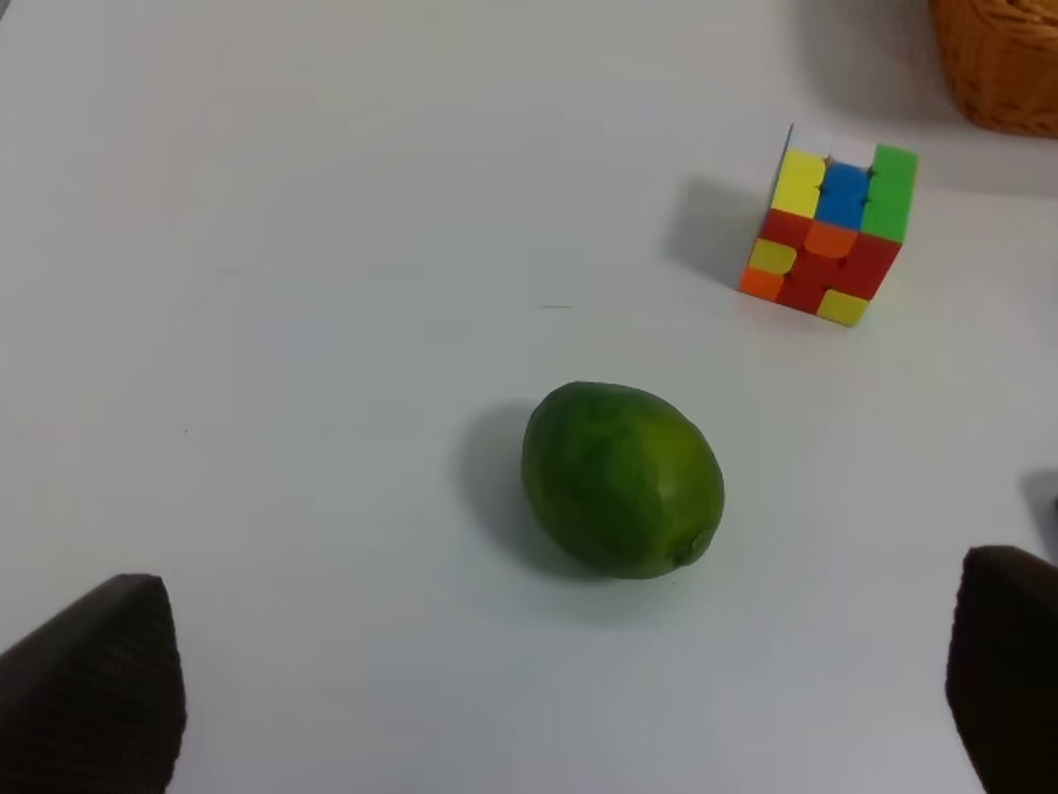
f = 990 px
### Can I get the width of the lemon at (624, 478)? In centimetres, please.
5.4

